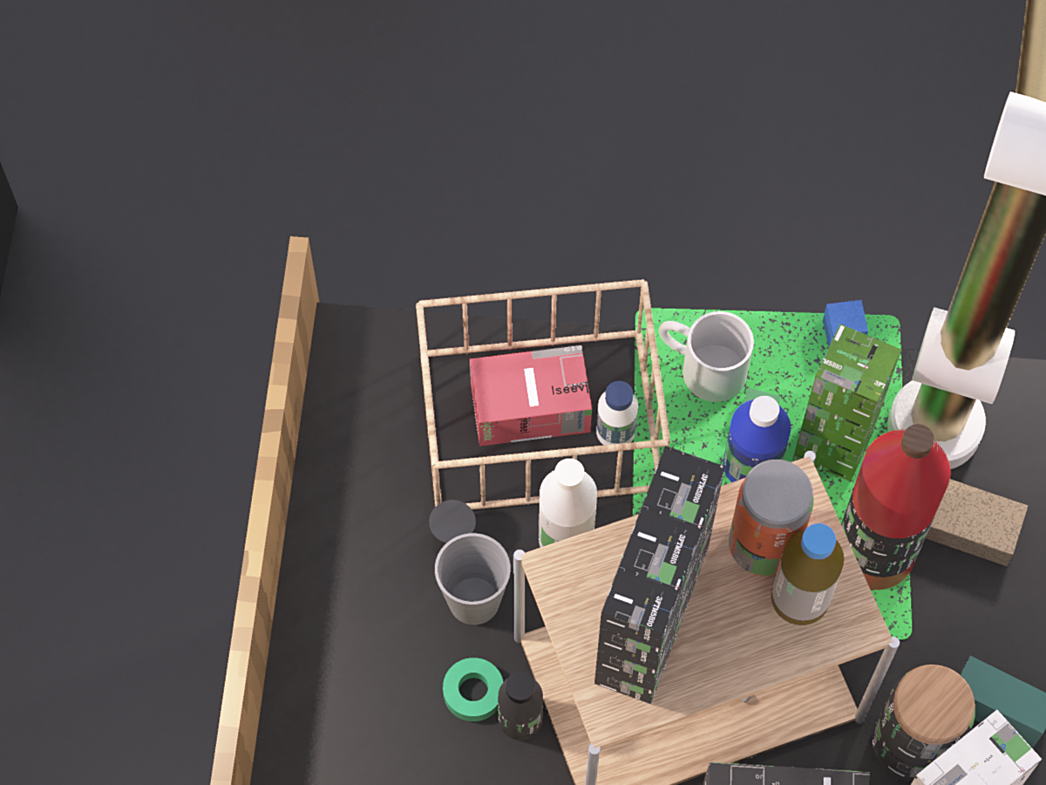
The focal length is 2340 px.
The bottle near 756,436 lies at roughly 8.1 ft from the camera.
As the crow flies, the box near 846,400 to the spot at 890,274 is 4.5 ft.
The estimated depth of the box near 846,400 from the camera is 8.0 ft.
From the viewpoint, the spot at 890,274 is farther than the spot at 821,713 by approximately 4.2 ft.
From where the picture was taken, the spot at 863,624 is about 7.4 ft away.
